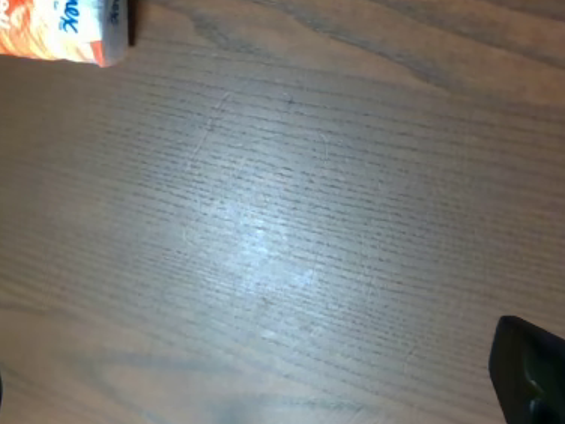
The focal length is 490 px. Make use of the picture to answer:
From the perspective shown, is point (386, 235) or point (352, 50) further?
point (386, 235)

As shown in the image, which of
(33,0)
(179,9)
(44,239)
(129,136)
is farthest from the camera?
(44,239)

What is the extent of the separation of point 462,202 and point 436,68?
60 millimetres

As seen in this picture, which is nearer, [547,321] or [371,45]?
[371,45]

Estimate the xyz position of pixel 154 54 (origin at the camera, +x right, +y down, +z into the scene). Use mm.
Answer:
(-58, -71, 213)

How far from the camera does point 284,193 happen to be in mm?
233

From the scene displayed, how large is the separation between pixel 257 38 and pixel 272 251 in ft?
0.341

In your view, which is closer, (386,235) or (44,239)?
(386,235)

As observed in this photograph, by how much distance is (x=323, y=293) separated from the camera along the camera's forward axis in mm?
255

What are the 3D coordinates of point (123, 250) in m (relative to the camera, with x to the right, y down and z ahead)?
(-0.088, 0.021, 0.265)

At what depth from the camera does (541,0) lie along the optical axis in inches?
7.17

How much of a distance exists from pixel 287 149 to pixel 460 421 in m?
0.176

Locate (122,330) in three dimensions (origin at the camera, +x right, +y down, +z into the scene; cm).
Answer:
(-9.8, 7.2, 29.2)

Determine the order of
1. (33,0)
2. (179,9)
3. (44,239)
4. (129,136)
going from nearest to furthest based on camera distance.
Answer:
(33,0)
(179,9)
(129,136)
(44,239)

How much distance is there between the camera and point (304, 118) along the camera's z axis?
0.215 m

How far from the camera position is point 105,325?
0.961 feet

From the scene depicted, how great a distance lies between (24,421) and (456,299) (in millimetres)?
319

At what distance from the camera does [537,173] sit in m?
0.210

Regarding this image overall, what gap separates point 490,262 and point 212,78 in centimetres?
15.0

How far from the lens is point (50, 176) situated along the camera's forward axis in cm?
25.2

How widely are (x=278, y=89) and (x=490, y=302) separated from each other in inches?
5.52

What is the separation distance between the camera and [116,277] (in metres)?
0.274

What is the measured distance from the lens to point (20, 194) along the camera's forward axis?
0.854 ft
